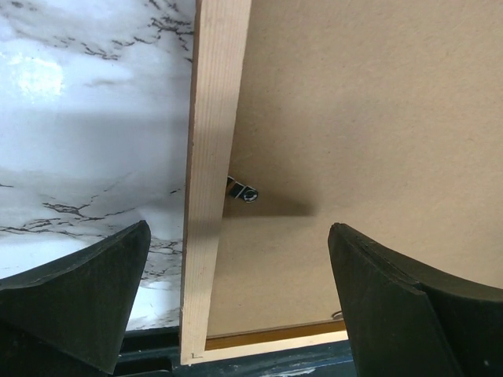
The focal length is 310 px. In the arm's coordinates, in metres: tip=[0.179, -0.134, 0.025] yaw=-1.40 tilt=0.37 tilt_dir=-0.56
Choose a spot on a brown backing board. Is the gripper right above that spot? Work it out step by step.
Brown backing board: at (369, 129)
Spot straight below the gripper: (236, 219)
Offset right in the picture ≈ 0.066 m
Offset up in the picture ≈ 0.041 m
Picture right, in the arm's axes = (cos(yaw), sin(yaw)) = (cos(-1.40), sin(-1.40)) = (0.170, -0.985)
Picture up, in the arm's axes = (-sin(yaw), cos(yaw)) = (0.985, 0.170)
Move = offset right * picture right + offset up * picture up = 0.066 * (0.170, -0.985) + 0.041 * (0.985, 0.170) = (0.052, -0.058) m
Goal = tip + move = (0.179, -0.134) + (0.052, -0.058) = (0.231, -0.192) m
Distance to move = sqrt(0.052^2 + (-0.058)^2) = 0.078 m
Lined up (within 0.02 m)? 0.078 >= 0.02, so no
